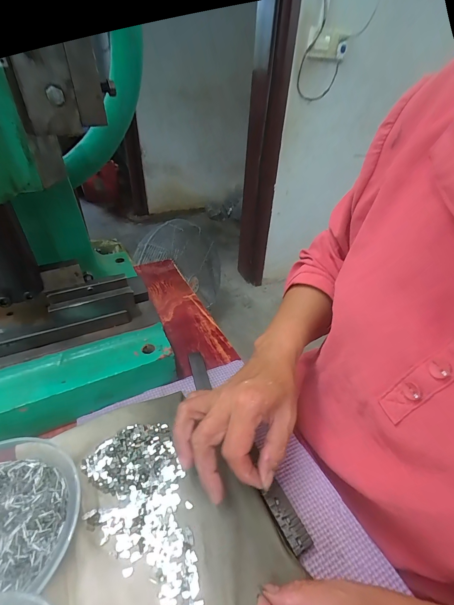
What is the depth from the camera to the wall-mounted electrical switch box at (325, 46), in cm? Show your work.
Edges: (307, 44), (347, 44)
Physical span across the view ~ 13.0 cm
Span in pixels = 347 - 307 = 40 px
Focal length ~ 290 px
Distance from the camera = focal length * physical span / span in pixels = 290 * 13.0 / 40 = 94.2 cm
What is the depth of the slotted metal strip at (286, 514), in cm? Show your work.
Edges: (269, 488), (306, 551)
Physical span across the view ~ 6.2 cm
Span in pixels = sqrt((306 - 269)**2 + (551 - 488)**2) = 73 px
Distance from the camera = focal length * physical span / span in pixels = 290 * 6.2 / 73 = 24.6 cm
